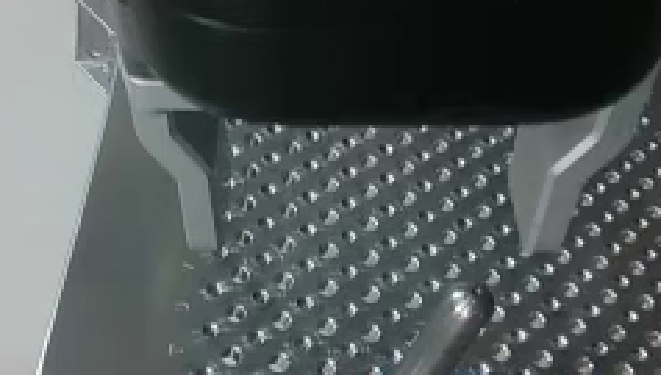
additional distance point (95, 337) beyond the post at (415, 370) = 11.9cm.
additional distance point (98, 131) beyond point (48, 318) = 6.8cm.
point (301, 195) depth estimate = 40.8cm.
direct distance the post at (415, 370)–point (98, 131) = 24.6cm.
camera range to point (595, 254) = 43.2cm.
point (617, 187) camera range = 46.6cm.
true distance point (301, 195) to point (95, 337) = 12.1cm.
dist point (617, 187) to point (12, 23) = 34.3cm.
